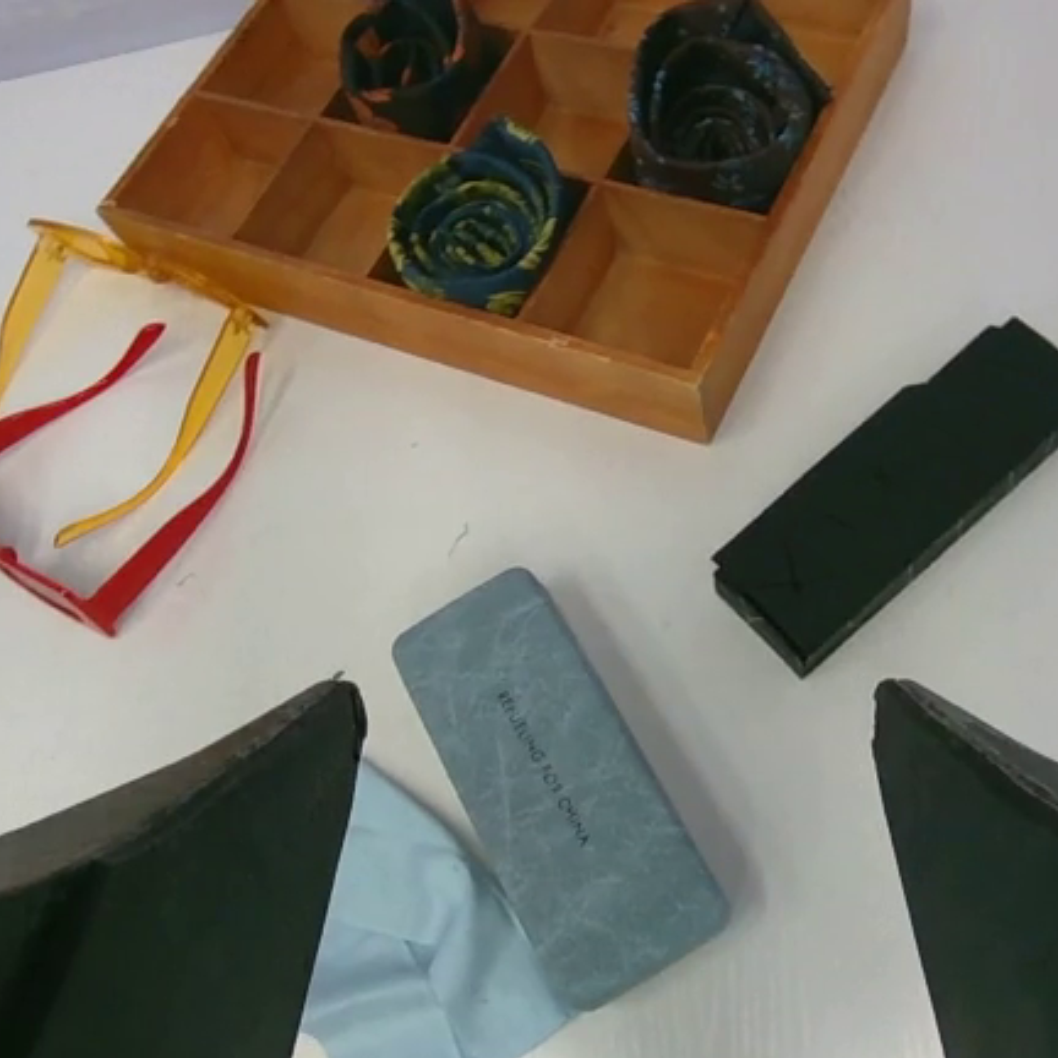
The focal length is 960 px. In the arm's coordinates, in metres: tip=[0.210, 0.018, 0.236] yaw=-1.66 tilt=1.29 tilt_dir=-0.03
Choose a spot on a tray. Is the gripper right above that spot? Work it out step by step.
Tray: at (314, 184)
Going straight down, the gripper lands at: (734, 868)
Gap right in the image ≈ -0.203 m
Gap up in the image ≈ 0.347 m
Image right, in the arm's axes = (cos(yaw), sin(yaw)) = (cos(-1.66), sin(-1.66)) = (-0.089, -0.996)
Image up, in the arm's axes = (-sin(yaw), cos(yaw)) = (0.996, -0.089)
Move = gap right · image right + gap up · image up = -0.203 · (-0.089, -0.996) + 0.347 · (0.996, -0.089) = (0.364, 0.171) m
Goal = tip + move = (0.210, 0.018) + (0.364, 0.171) = (0.574, 0.189) m
Length of the move = √(0.364² + 0.171²) = 0.402 m
Lined up (within 0.02 m)? 0.402 ≥ 0.02, so no
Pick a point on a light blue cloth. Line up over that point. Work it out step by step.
Light blue cloth: at (427, 993)
Going straight down, the gripper lands at: (734, 868)
Gap right in the image ≈ -0.116 m
Gap up in the image ≈ -0.043 m
Image right, in the arm's axes = (cos(yaw), sin(yaw)) = (cos(-1.66), sin(-1.66)) = (-0.089, -0.996)
Image up, in the arm's axes = (-sin(yaw), cos(yaw)) = (0.996, -0.089)
Move = gap right · image right + gap up · image up = -0.116 · (-0.089, -0.996) + (-0.043) · (0.996, -0.089) = (-0.033, 0.119) m
Goal = tip + move = (0.210, 0.018) + (-0.033, 0.119) = (0.177, 0.137) m
Length of the move = √((-0.033)² + 0.119²) = 0.123 m
Lined up already (within 0.02 m)? 0.123 ≥ 0.02, so no
